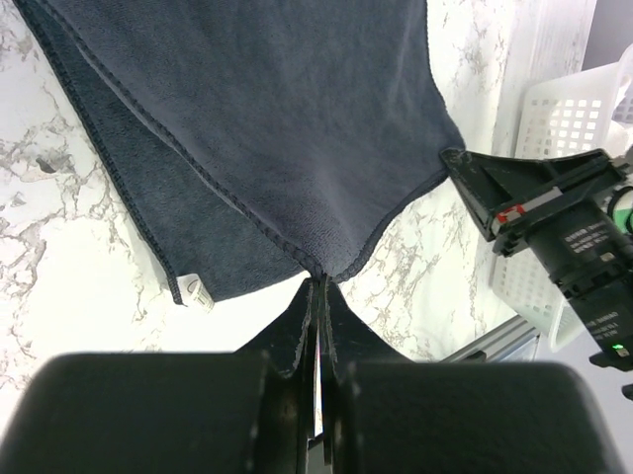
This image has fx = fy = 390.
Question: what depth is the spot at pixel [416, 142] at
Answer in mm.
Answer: approximately 351 mm

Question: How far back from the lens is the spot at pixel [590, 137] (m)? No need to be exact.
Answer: approximately 0.39 m

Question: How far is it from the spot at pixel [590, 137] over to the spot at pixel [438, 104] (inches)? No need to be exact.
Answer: approximately 7 in

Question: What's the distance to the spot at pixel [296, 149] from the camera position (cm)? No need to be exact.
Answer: approximately 27 cm

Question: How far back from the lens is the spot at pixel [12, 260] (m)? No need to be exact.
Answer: approximately 0.20 m

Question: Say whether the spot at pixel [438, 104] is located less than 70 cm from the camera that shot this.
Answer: yes

